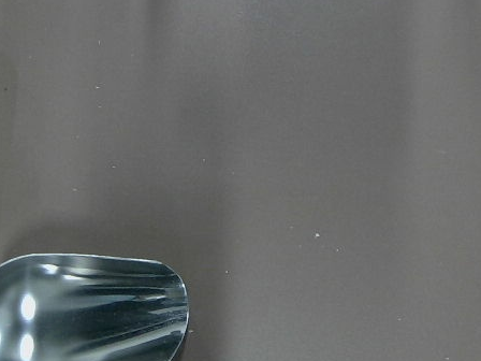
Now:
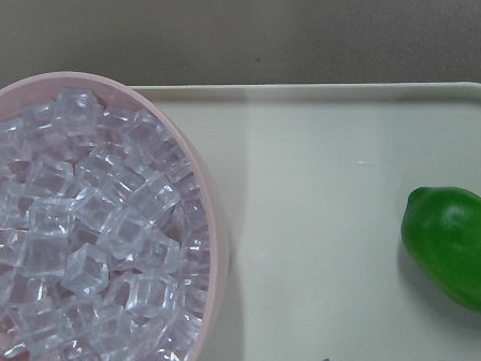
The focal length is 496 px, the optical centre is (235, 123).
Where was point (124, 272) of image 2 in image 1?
out of view
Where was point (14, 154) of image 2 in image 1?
out of view
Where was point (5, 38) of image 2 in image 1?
out of view
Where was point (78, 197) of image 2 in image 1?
out of view
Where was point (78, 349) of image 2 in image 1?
out of view
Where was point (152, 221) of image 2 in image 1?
out of view
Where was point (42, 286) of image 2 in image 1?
out of view
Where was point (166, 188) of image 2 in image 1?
out of view
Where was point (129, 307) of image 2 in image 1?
out of view
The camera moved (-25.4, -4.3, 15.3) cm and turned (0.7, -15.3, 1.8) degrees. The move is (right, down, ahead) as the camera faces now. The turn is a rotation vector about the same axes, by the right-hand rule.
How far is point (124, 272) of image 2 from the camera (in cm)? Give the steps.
Match in image 1: out of view, so can't triangulate
Depth ≈ 30.6 cm
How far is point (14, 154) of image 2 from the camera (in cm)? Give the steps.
Match in image 1: out of view, so can't triangulate
Depth ≈ 31.4 cm
